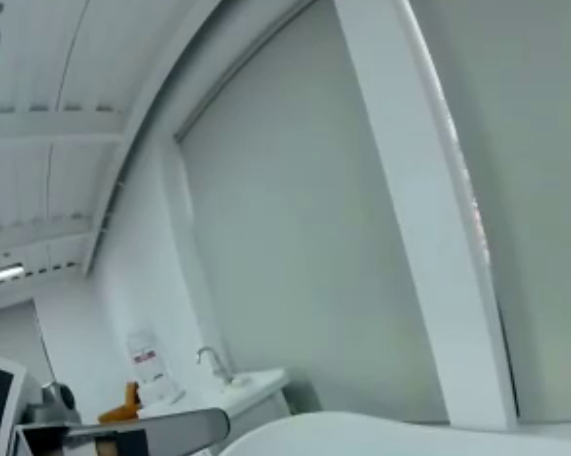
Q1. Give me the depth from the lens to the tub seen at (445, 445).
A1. around 0.70 metres

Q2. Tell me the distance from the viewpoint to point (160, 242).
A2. around 2.40 metres

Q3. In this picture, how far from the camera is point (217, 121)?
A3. around 2.07 metres

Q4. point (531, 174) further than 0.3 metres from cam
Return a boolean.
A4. true

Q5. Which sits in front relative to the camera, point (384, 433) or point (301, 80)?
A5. point (384, 433)

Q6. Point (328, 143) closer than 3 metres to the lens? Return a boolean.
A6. true

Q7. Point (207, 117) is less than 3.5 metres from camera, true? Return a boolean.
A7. true

